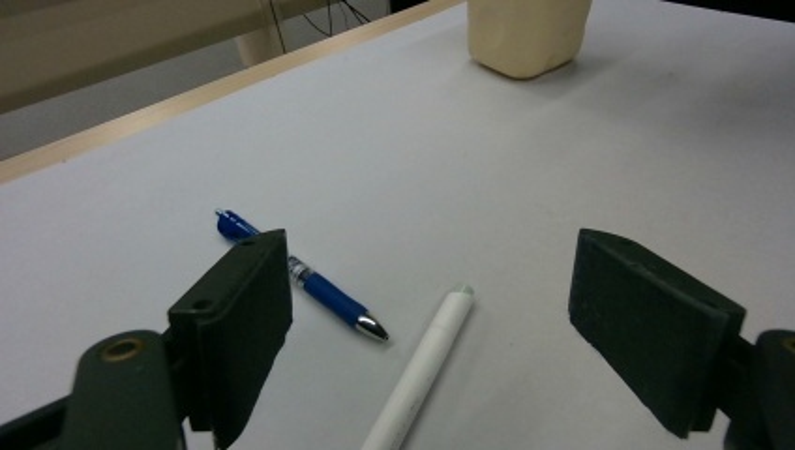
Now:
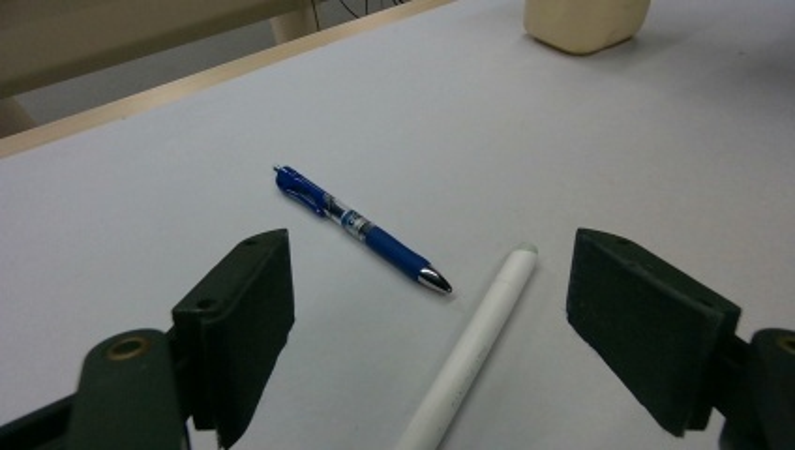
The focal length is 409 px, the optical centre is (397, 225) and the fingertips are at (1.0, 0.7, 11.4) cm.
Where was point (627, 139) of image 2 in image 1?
[564, 167]
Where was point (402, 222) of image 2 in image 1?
[342, 267]
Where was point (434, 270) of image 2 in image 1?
[371, 318]
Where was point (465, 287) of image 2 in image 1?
[402, 334]
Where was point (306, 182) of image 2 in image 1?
[248, 227]
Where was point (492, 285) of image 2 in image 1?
[427, 331]
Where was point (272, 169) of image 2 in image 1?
[214, 214]
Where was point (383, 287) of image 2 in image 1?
[322, 337]
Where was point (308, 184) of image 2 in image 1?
[249, 229]
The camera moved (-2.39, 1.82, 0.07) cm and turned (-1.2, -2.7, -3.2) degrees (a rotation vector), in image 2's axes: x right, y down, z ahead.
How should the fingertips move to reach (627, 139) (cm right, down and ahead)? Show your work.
Same point in image 1: (564, 167)
Lens distortion: small
Corrected for the turn = (564, 167) rotated by (1.2, 2.7, 3.2) degrees = (591, 167)
Disparity in x = 591 − 627 = -36 px
Pixels from centre = 591 − 397 = 194 px
Depth = (focal length × move right − pixels from centre × move ahead) ÷ disparity = (409 × (-2.39) − 194 × 0.07) ÷ (-36) = (-977.51 − 13.58) ÷ (-36) = -991.09 ÷ (-36) = 27.5 cm
Right of the camera ≈ 15.6 cm
Down from the camera ≈ -5.9 cm
Offset = (right, down, depth) − fingertips = (15.6, -5.9, 27.5) − (1.0, 0.7, 11.4) = (14.6, -6.6, 16.1) cm
Between the fingers? no
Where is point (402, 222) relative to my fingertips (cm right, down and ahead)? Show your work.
Same point in image 1: (342, 267)
Lens distortion: small
Corrected for the turn = (342, 267) rotated by (1.2, 2.7, 3.2) degrees = (360, 256)
Disparity in x = 360 − 402 = -42 px
Pixels from centre = 360 − 397 = -37 px
Depth = (focal length × move right − pixels from centre × move ahead) ÷ disparity = (409 × (-2.39) − (-37) × 0.07) ÷ (-42) = (-977.51 − (-2.59)) ÷ (-42) = -974.92 ÷ (-42) = 23.2 cm
Right of the camera = (x − centre x) × depth ÷ focal length = (402 − 397) × 23.2 ÷ 409 = 0.3 cm
Down from the camera = (y − centre y) × depth ÷ focal length = (222 − 225) × 23.2 ÷ 409 = -0.2 cm
Offset = (right, down, depth) − fingertips = (0.3, -0.2, 23.2) − (1.0, 0.7, 11.4) = (-0.7, -0.9, 11.8) cm
Between the fingers? no
